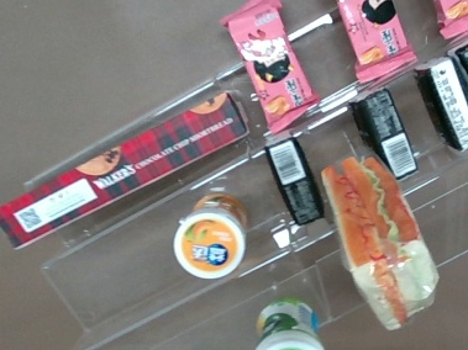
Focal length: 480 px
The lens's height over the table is 53.1 centimeters.
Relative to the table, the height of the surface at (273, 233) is 1.6 centimeters.
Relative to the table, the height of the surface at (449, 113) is 14.3 centimeters.
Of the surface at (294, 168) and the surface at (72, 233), the surface at (72, 233) is lower.
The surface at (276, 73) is 6.8 centimeters above the table.
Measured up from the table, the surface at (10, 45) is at 0.0 centimeters.
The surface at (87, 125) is 0.0 centimeters above the table.
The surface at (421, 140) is 3.1 centimeters above the table.
